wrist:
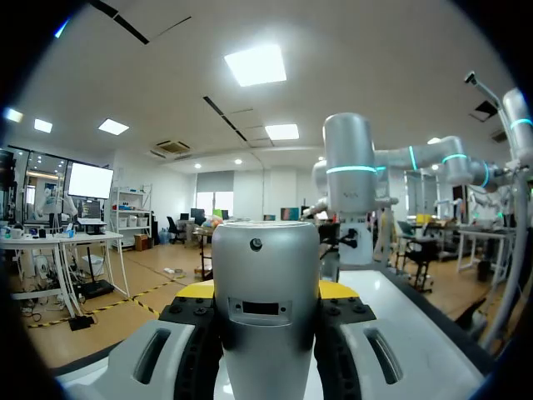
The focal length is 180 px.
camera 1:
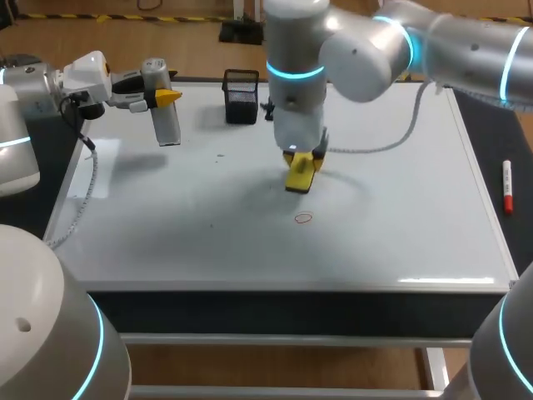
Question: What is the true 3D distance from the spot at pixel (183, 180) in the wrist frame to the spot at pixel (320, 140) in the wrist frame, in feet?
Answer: 15.6 feet

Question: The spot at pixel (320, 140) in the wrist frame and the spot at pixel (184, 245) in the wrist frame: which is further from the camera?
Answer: the spot at pixel (184, 245) in the wrist frame

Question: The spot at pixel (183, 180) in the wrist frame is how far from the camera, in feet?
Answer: 18.7 feet

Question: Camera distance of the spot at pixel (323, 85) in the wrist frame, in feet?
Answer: 6.1 feet

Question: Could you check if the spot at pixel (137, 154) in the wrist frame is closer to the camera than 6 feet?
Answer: no

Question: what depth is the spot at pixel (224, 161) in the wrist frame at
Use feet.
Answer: 16.0 feet

